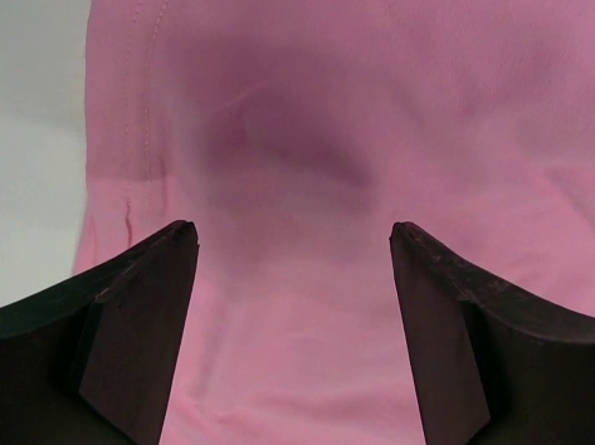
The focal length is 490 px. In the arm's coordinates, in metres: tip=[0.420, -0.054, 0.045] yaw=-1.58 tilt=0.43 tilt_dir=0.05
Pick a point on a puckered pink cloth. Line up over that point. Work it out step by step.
Puckered pink cloth: at (335, 55)
Going straight down, the gripper lands at: (297, 187)
Error right in the image ≈ 0.013 m
Error up in the image ≈ 0.046 m
Image right, in the arm's axes = (cos(yaw), sin(yaw)) = (cos(-1.58), sin(-1.58)) = (-0.009, -1.000)
Image up, in the arm's axes = (-sin(yaw), cos(yaw)) = (1.000, -0.009)
Move = error right · image right + error up · image up = 0.013 · (-0.009, -1.000) + 0.046 · (1.000, -0.009) = (0.046, -0.013) m
New position = tip + move = (0.420, -0.054) + (0.046, -0.013) = (0.466, -0.067) m
Length of the move = √(0.046² + (-0.013)²) = 0.048 m
Lined up before the move (within 0.02 m)? 0.048 ≥ 0.02, so no
